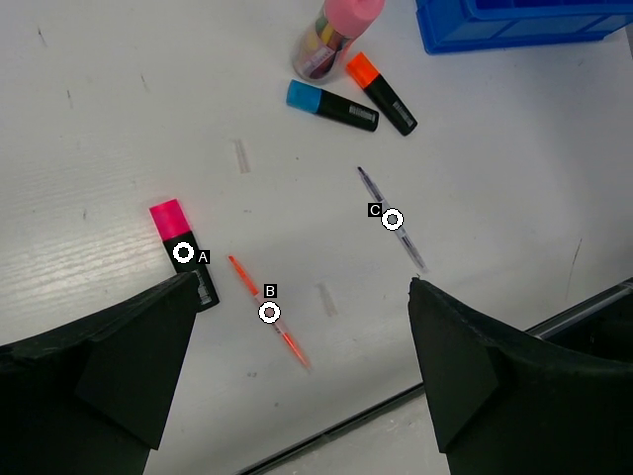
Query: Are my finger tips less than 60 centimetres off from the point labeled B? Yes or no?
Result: Yes
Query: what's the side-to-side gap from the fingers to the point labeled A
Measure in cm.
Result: Left: 11.5 centimetres
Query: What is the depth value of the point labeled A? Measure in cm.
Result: 35.0 centimetres
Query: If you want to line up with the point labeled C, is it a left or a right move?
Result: Right
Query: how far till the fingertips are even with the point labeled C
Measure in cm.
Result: 21.9 centimetres
